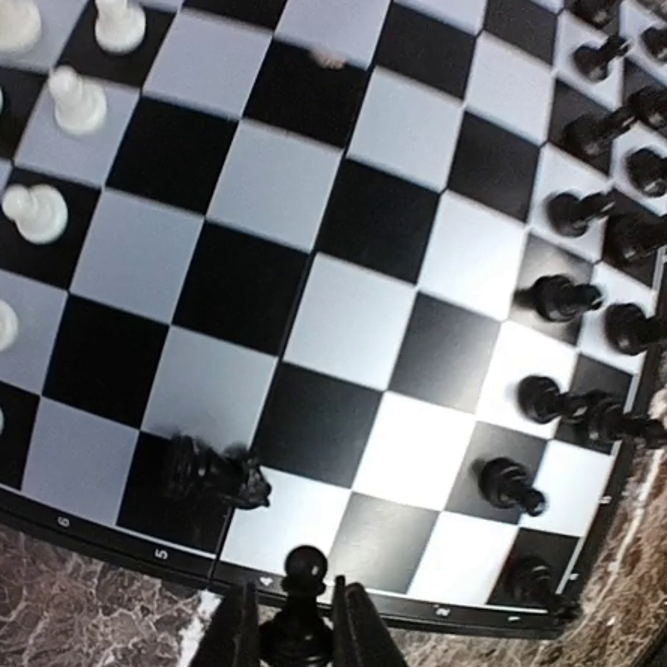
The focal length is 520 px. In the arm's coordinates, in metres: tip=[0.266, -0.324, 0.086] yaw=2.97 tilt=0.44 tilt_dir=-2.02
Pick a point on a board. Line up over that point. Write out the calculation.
Board: pixel (305, 241)
Going straight down, the gripper lands at: (271, 515)
Error right in the image: about 0.011 m
Error up in the image: about 0.080 m
Image right, in the arm's axes = (cos(yaw), sin(yaw)) = (cos(2.97), sin(2.97)) = (-0.985, 0.171)
Image up, in the arm's axes = (-sin(yaw), cos(yaw)) = (-0.171, -0.985)
Move = error right * image right + error up * image up = 0.011 * (-0.985, 0.171) + 0.080 * (-0.171, -0.985) = (-0.025, -0.077) m
Target = tip + move = (0.266, -0.324) + (-0.025, -0.077) = (0.241, -0.401) m
Length of the move = sqrt((-0.025)^2 + (-0.077)^2) = 0.081 m
Lined up to begin with (within 0.02 m)? 0.081 >= 0.02, so no
